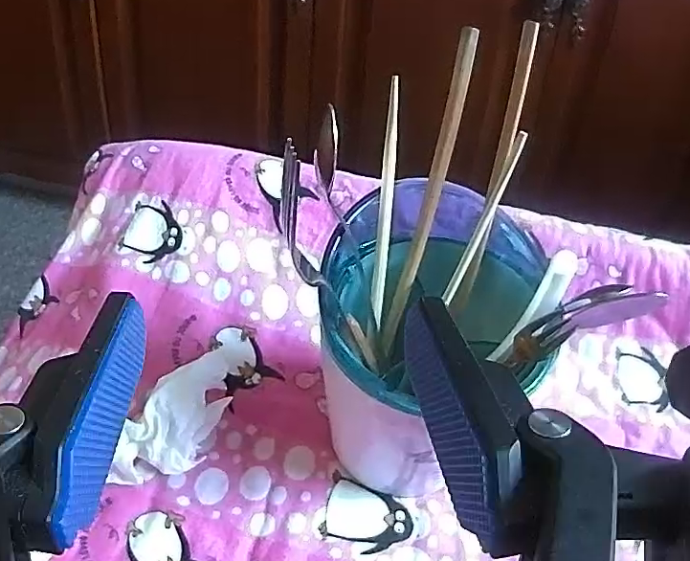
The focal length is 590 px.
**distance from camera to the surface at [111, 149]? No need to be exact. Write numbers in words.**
four hundred seventy-three millimetres

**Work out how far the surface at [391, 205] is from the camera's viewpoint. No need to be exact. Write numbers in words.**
two hundred ninety-eight millimetres

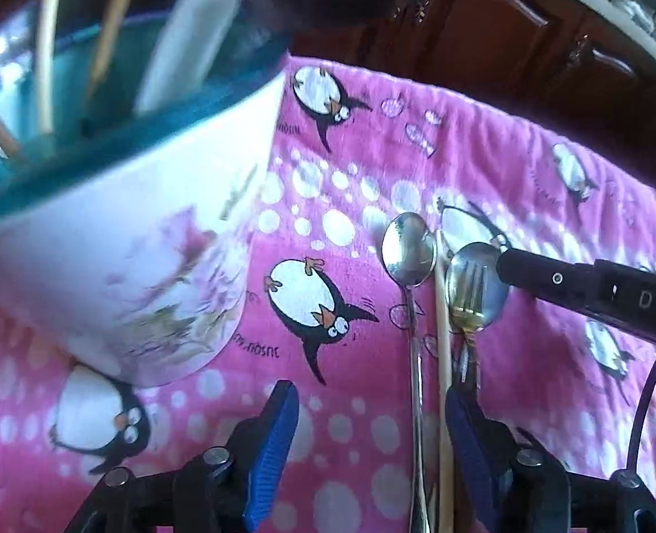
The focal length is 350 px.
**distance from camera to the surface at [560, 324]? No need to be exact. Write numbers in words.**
one hundred seventy-four millimetres

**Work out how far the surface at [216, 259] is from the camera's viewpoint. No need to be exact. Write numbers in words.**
eighty-nine millimetres

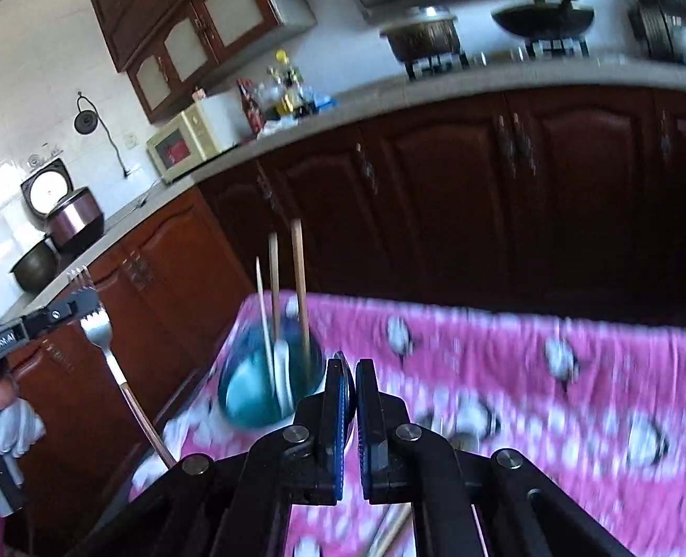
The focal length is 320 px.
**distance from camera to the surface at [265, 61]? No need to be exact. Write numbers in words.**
one thousand two hundred ninety-four millimetres

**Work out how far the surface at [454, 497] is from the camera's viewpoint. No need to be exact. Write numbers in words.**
fifty-three millimetres

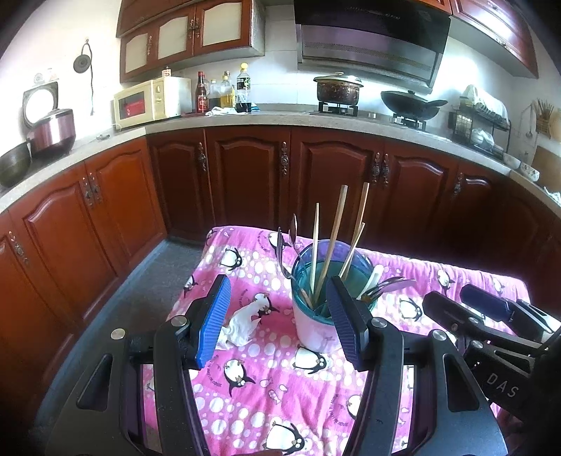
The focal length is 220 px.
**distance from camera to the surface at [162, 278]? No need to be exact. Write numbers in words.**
one thousand fifty-seven millimetres

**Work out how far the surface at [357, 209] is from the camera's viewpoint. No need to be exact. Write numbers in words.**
nine hundred forty-one millimetres

